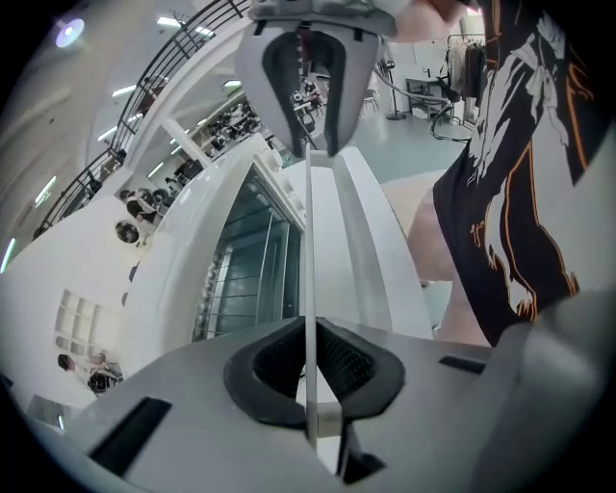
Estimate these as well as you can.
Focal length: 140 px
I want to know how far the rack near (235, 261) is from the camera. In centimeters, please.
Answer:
36.5 centimeters
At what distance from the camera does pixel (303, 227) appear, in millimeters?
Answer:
379 millimeters
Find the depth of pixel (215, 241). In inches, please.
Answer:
5.1 inches
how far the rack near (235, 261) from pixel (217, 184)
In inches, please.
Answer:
10.4 inches
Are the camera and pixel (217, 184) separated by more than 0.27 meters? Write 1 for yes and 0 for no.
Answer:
0
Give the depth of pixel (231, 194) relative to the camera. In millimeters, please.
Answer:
160 millimeters
